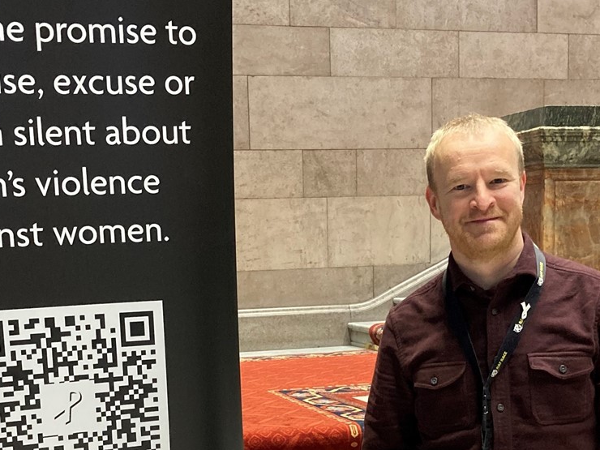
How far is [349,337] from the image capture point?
5822mm

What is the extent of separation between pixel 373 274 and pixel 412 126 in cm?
152

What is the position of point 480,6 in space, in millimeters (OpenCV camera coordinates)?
(1795, -2186, 6181)

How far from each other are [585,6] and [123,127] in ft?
21.5

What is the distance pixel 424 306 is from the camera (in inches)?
65.2

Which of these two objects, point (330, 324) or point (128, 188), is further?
point (330, 324)

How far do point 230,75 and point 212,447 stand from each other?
0.80 meters

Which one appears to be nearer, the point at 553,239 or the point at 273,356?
the point at 553,239

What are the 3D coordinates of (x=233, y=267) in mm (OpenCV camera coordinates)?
(-139, 90, 1274)

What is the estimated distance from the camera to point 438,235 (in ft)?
20.4

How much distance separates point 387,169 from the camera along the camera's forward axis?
239 inches

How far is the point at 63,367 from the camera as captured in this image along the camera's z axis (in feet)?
4.03

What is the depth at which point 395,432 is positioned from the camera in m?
1.67

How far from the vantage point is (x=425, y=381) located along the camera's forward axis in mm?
1588

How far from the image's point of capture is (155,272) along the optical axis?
126cm

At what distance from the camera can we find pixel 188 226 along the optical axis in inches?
49.6

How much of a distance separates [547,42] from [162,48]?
609 centimetres

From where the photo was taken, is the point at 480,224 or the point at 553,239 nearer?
the point at 480,224

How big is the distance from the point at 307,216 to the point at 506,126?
172 inches

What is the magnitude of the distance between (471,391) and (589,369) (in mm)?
281

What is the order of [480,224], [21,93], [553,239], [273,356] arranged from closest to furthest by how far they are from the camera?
[21,93] < [480,224] < [553,239] < [273,356]

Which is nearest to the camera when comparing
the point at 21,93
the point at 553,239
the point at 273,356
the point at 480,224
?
the point at 21,93

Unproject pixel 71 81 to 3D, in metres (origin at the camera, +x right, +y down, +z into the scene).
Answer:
(-0.44, -0.28, 1.16)
